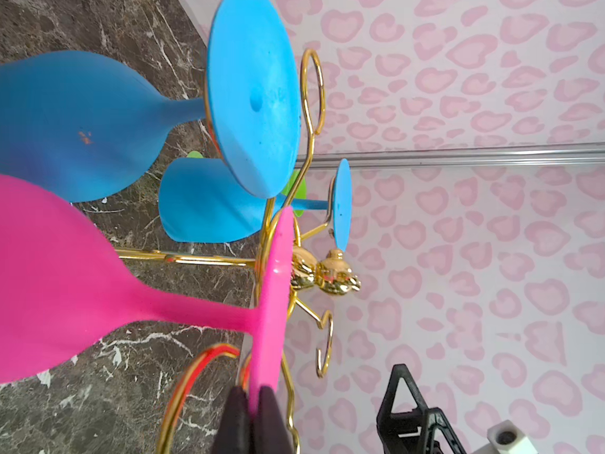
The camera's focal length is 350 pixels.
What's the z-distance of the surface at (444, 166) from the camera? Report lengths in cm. Approx. 94.9 centimetres
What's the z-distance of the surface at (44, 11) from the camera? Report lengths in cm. Approx. 32.5 centimetres
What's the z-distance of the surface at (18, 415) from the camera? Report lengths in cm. Approx. 33.1 centimetres
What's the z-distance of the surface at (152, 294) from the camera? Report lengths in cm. Approx. 12.0 centimetres
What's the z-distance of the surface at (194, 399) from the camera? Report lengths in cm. Approx. 65.1 centimetres
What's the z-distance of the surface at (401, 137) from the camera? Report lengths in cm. Approx. 90.8 centimetres
